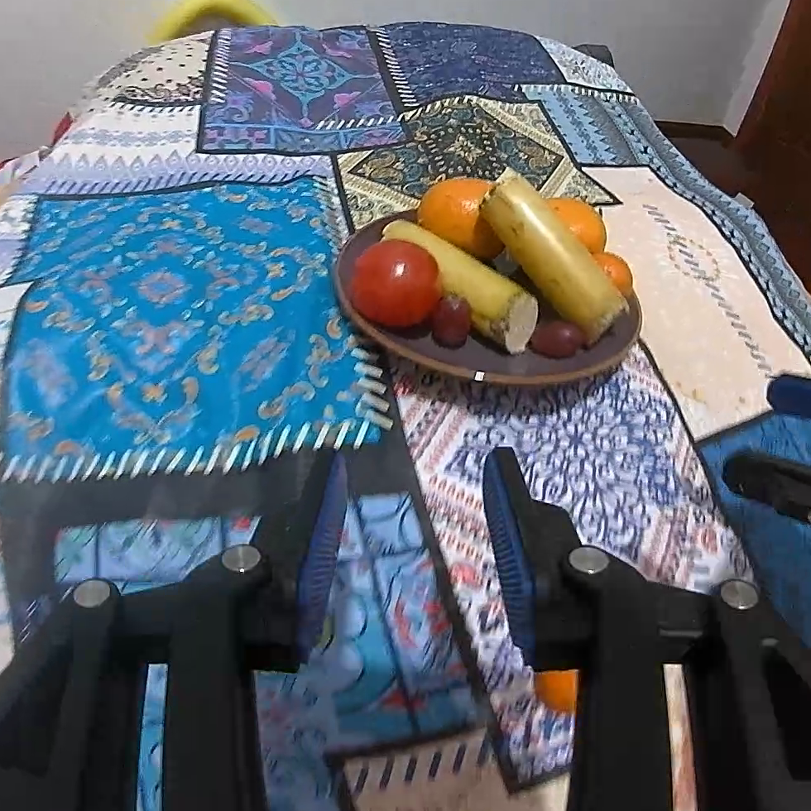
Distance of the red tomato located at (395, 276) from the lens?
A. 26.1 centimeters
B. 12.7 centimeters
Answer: A
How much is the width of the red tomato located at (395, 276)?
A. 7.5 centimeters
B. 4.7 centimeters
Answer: B
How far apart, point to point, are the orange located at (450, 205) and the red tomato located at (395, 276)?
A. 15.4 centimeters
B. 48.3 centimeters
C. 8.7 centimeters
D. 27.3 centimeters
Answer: C
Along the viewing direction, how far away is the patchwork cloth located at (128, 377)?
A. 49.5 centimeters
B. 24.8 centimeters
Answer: B
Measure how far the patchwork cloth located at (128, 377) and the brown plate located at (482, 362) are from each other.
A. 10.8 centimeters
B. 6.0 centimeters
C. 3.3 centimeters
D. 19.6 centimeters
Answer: D
